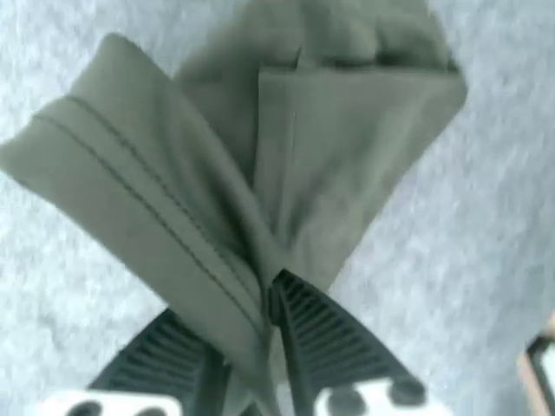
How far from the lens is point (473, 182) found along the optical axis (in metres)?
0.213

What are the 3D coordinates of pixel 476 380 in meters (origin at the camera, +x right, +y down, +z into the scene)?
(0.119, 0.102, 0.233)

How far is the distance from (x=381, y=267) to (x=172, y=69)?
158 millimetres

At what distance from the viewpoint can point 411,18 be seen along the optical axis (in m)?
0.187

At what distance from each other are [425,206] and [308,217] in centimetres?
6.7

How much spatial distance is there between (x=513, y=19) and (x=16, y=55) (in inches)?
10.31

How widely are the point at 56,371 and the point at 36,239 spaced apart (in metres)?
0.086

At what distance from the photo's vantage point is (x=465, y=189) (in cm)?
21.4

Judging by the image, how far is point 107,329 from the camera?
0.787 feet

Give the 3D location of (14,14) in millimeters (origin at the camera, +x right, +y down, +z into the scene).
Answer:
(-140, -105, 209)

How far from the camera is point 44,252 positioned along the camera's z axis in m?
0.233

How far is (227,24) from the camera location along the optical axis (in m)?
0.198

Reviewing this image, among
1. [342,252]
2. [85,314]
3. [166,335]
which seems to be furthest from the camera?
[85,314]

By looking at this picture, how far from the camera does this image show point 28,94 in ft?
0.709

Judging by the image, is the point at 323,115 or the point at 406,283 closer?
the point at 323,115

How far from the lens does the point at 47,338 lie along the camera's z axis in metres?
0.243

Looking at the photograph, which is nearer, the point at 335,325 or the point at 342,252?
the point at 335,325

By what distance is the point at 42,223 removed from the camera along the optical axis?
0.754 feet

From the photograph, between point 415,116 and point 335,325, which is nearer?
point 335,325

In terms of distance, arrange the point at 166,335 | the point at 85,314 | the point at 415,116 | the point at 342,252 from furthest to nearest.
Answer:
the point at 85,314
the point at 342,252
the point at 415,116
the point at 166,335

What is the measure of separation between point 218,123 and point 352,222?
0.086 meters

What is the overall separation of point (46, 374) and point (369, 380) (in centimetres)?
24.5

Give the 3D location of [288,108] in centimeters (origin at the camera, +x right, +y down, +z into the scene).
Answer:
(0.6, -5.0, 19.5)
